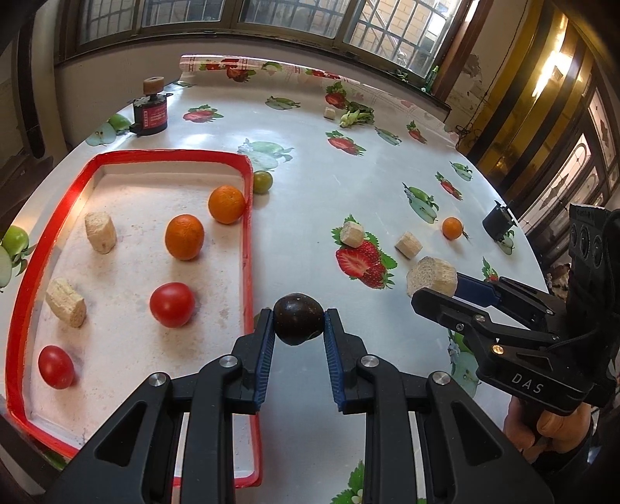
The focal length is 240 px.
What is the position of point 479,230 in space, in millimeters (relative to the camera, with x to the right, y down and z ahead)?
(367, -49, 379)

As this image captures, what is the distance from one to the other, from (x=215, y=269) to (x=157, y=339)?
0.076m

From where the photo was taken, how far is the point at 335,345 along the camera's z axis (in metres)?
0.092

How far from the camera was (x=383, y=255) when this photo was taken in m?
0.255

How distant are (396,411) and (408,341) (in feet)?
0.556

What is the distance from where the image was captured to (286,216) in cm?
25.1

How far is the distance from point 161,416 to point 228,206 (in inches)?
7.08

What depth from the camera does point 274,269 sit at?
0.209m

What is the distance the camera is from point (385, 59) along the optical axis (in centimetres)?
96.9

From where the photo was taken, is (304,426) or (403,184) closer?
(304,426)

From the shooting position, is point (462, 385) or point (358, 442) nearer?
point (358, 442)

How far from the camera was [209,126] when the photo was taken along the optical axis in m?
0.333

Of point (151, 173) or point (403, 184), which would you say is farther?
point (403, 184)

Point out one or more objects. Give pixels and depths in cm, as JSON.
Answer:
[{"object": "green tomato", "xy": [262, 182], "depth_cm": 25.1}, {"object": "red tray", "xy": [247, 216], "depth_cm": 20.4}, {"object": "dark plum", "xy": [298, 318], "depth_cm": 11.1}]

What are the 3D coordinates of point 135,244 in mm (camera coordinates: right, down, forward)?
(-147, -9, 181)

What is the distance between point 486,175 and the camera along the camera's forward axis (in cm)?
108.7

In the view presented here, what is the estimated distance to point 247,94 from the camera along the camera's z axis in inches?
18.05

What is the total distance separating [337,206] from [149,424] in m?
0.277
